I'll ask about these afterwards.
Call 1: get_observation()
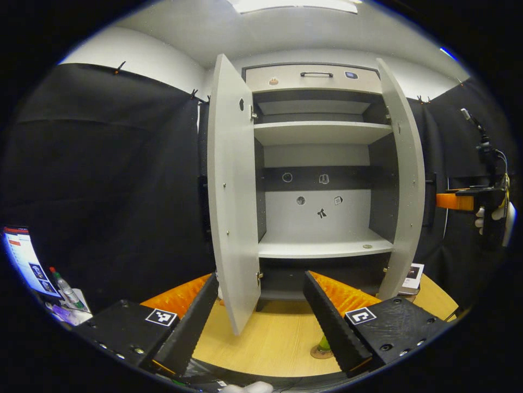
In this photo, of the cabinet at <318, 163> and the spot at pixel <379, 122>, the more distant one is the cabinet at <318, 163>.
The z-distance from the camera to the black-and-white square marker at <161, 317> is 6 cm.
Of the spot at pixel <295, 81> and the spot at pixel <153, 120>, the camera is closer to the spot at pixel <295, 81>.
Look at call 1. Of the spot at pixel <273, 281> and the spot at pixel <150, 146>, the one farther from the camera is the spot at pixel <150, 146>.
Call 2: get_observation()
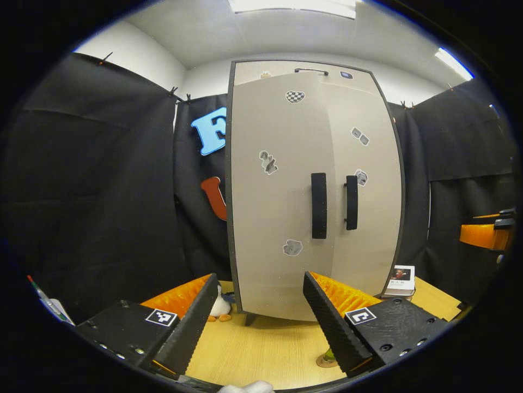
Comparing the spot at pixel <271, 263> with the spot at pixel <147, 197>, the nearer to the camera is the spot at pixel <271, 263>.
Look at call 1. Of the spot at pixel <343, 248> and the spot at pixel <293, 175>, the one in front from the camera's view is the spot at pixel <343, 248>.
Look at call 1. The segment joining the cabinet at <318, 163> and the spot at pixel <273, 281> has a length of 57 cm.
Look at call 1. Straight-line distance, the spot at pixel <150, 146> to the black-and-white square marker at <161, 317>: 94 cm.
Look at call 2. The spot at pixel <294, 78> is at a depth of 36 cm.
